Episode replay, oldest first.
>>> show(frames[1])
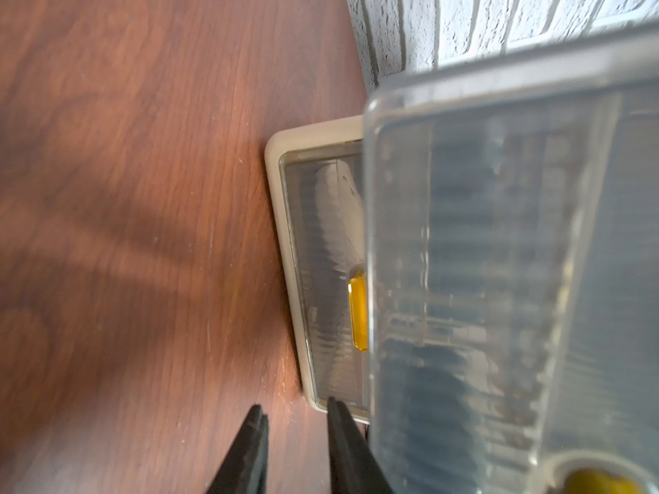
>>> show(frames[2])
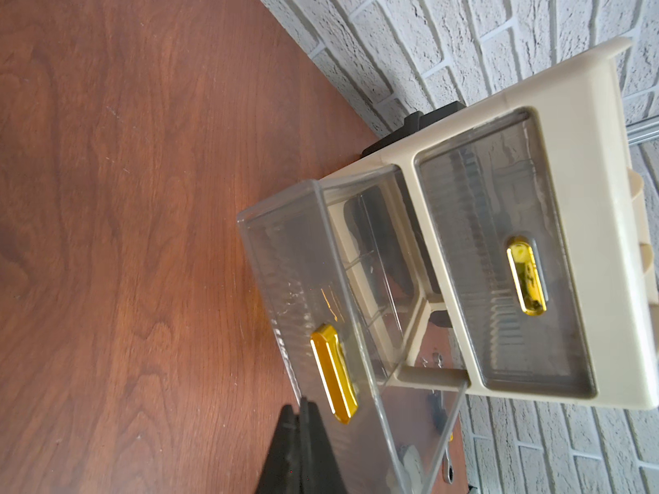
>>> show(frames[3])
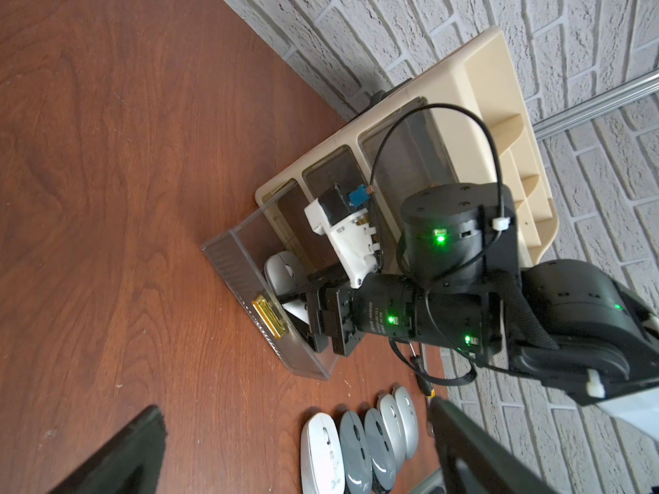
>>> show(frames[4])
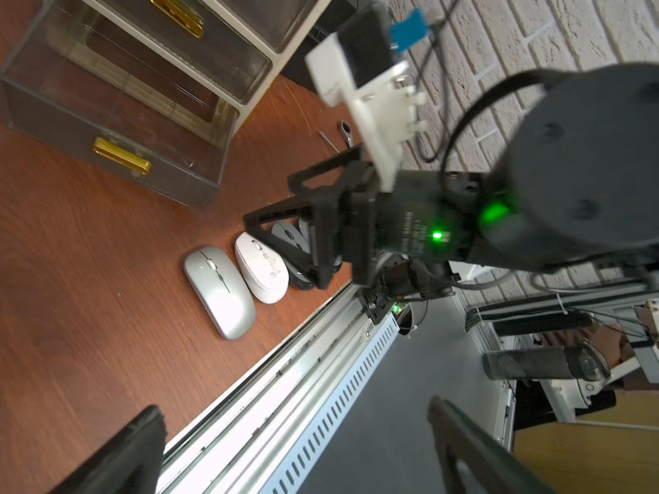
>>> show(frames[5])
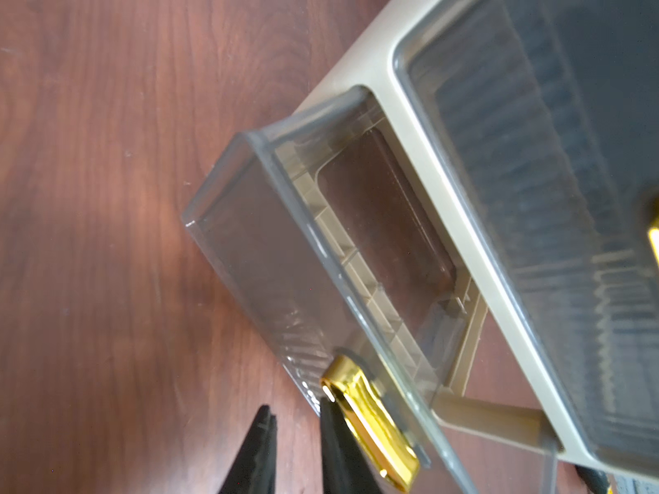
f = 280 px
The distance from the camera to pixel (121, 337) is 97 mm.
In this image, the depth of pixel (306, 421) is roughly 141 mm.
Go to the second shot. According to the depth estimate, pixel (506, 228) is 202 mm from the camera.
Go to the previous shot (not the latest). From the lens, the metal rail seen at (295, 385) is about 371 mm away.
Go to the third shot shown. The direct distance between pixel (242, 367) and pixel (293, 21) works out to 524 mm.
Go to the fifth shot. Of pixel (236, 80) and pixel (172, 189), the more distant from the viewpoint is pixel (236, 80).
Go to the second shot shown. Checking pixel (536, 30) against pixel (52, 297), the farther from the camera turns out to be pixel (536, 30).
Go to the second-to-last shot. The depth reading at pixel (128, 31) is 252 mm.
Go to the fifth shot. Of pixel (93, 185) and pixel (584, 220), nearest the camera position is pixel (584, 220).
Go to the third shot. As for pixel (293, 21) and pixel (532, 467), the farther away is pixel (532, 467).
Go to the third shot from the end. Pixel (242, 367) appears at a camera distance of 288 mm.
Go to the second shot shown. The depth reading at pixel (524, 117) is 174 mm.
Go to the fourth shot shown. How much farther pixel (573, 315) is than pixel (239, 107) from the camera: 391 mm.
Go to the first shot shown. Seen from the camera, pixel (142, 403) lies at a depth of 93 mm.
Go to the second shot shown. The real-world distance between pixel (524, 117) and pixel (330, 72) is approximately 398 mm.
